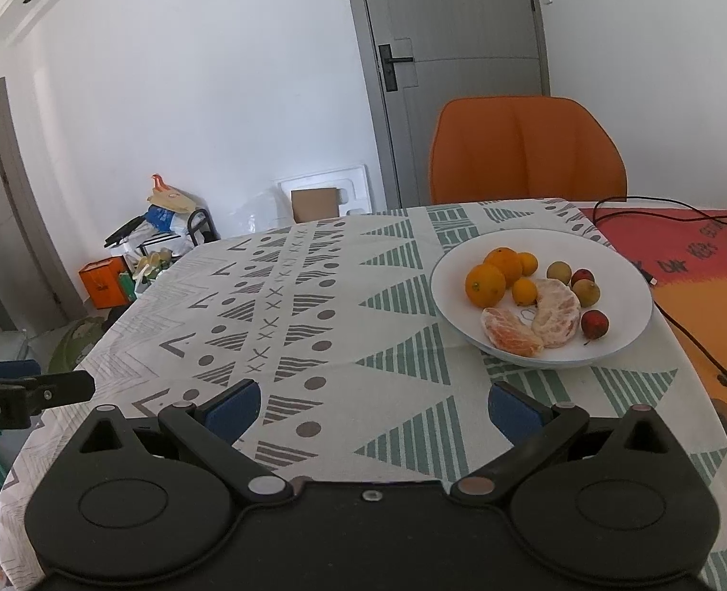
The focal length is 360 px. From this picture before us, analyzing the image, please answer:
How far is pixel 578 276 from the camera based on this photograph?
0.301 meters

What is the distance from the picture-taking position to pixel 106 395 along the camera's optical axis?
1.021 ft

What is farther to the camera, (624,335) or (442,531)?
(624,335)

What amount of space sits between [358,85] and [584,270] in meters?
1.529

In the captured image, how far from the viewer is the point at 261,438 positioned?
248 mm

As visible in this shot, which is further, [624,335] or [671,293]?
[671,293]

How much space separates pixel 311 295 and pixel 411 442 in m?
0.215

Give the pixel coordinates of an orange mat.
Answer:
(697, 269)

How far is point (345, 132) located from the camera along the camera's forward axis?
160.3cm

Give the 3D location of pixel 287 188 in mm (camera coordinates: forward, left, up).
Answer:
(1765, 393, 553)

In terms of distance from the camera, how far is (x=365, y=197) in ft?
5.740

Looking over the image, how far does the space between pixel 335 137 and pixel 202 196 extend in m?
0.835

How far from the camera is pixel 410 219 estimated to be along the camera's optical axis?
1.735 feet

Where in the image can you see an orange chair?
(525, 149)

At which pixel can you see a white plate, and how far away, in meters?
[620, 288], 0.270 meters

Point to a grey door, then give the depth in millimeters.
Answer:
(458, 78), 1392 millimeters

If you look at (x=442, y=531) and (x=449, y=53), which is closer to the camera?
(x=442, y=531)

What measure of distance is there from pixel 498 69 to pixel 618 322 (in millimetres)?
1596

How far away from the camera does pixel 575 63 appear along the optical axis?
3.377 ft

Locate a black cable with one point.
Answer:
(670, 200)

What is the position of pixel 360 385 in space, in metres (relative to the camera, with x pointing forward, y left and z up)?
(0.278, 0.003, -0.071)

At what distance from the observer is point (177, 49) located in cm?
136.2
